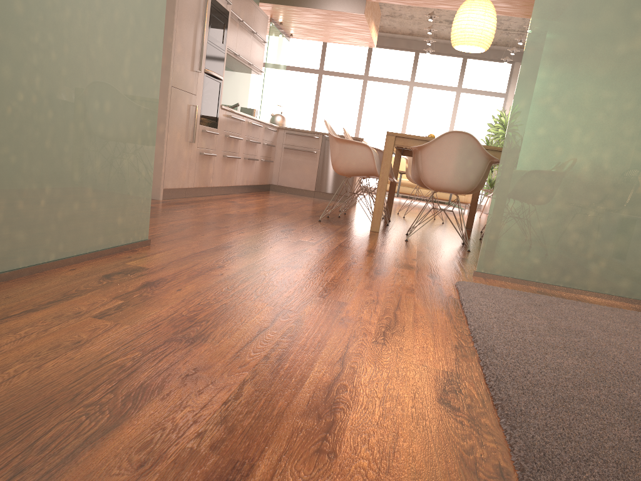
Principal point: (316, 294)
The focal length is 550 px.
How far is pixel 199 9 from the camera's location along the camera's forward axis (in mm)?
4623

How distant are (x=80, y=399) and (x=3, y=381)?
0.16 meters

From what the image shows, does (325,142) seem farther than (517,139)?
Yes

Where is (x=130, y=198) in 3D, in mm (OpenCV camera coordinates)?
(-794, -407, 2360)

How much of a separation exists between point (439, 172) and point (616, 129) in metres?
1.46

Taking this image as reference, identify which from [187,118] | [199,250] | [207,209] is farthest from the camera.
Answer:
[187,118]

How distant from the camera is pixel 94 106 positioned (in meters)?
1.99

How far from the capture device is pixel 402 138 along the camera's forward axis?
4439 mm

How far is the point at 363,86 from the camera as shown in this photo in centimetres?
1224

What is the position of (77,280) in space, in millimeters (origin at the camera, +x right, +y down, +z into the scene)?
(-787, -46, 1823)

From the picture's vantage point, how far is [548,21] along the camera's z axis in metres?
2.81

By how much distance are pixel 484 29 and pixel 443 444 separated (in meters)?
5.08

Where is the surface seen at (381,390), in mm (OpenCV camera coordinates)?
(151, 224, 1288)

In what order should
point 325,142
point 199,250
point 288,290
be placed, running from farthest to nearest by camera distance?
1. point 325,142
2. point 199,250
3. point 288,290

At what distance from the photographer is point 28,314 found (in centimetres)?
144

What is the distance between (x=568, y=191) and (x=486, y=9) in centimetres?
300

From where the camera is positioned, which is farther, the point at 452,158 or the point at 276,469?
the point at 452,158

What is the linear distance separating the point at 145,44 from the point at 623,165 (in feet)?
7.89

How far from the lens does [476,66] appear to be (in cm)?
1176

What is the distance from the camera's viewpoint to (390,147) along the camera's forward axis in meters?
4.46

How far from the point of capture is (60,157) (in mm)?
1854

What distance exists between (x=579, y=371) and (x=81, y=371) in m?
1.33

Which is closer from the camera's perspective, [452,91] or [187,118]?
[187,118]
